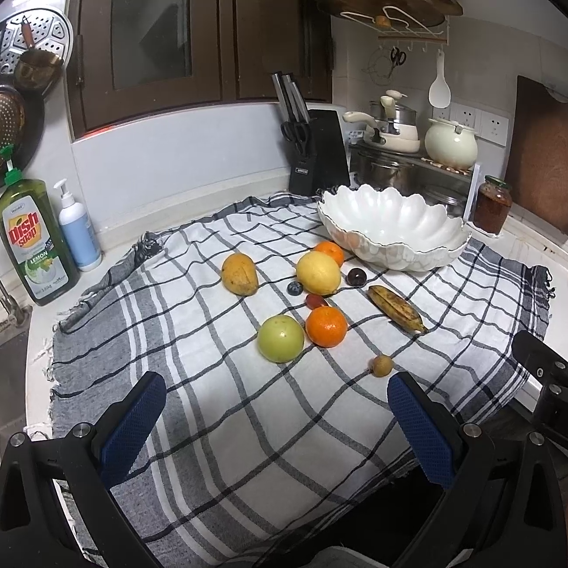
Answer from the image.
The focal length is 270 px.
Input: If a sheet slid horizontally across the camera's lens and covered the jar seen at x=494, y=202 before the tangerine seen at x=327, y=326, which side did it come in from, right or left?
A) left
B) right
Output: B) right
Input: Which way should I push the tangerine seen at x=327, y=326 to get it closer to the jar: right or left, from the camera's view?
A) right
B) left
Output: A) right
Input: In pixel coordinates where y counts downward from the top row, which of the tangerine seen at x=327, y=326 or the jar has the larger y value?
A) the jar
B) the tangerine
Output: B) the tangerine
Input: If the camera may only move in a straight line, which of the tangerine seen at x=327, y=326 or the jar is the longer trip to bump?
A) the jar
B) the tangerine
Output: A) the jar
